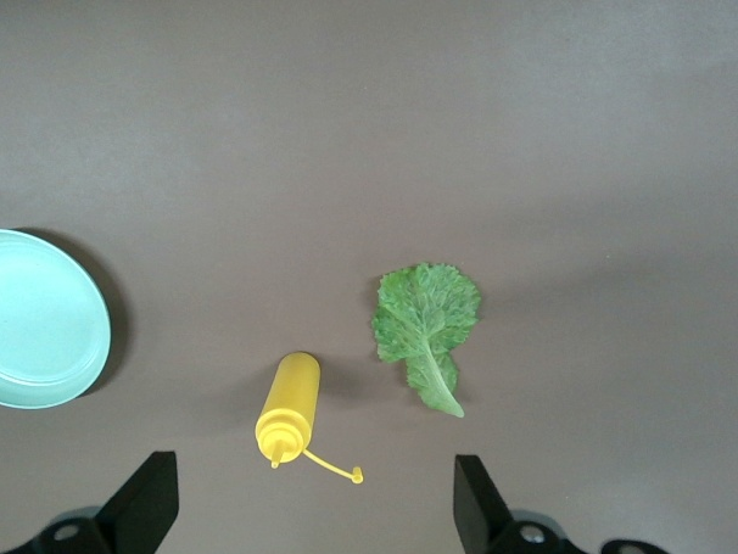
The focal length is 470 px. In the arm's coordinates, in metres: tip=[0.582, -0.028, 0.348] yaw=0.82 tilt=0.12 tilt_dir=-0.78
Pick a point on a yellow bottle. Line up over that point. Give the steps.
Yellow bottle: at (291, 407)
Going straight down, the gripper lands at: (338, 274)
Gap right in the image: about -0.039 m
Gap up in the image: about -0.091 m
Image right, in the arm's axes = (cos(yaw), sin(yaw)) = (cos(0.82), sin(0.82)) = (0.682, 0.731)
Image up, in the arm's axes = (-sin(yaw), cos(yaw)) = (-0.731, 0.682)
Move = gap right * image right + gap up * image up = -0.039 * (0.682, 0.731) + (-0.091) * (-0.731, 0.682) = (0.040, -0.091) m
Goal = tip + move = (0.582, -0.028) + (0.040, -0.091) = (0.622, -0.119) m
Distance to move = sqrt(0.040^2 + (-0.091)^2) = 0.099 m
Lined up already (within 0.02 m)? 0.099 >= 0.02, so no
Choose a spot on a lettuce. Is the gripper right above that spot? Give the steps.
Lettuce: at (428, 323)
Going straight down, the gripper lands at: (338, 274)
Gap right in the image: about 0.094 m
Gap up in the image: about -0.049 m
Image right, in the arm's axes = (cos(yaw), sin(yaw)) = (cos(0.82), sin(0.82)) = (0.682, 0.731)
Image up, in the arm's axes = (-sin(yaw), cos(yaw)) = (-0.731, 0.682)
Move = gap right * image right + gap up * image up = 0.094 * (0.682, 0.731) + (-0.049) * (-0.731, 0.682) = (0.100, 0.035) m
Goal = tip + move = (0.582, -0.028) + (0.100, 0.035) = (0.682, 0.007) m
Distance to move = sqrt(0.100^2 + 0.035^2) = 0.106 m
Lined up (within 0.02 m)? 0.106 >= 0.02, so no
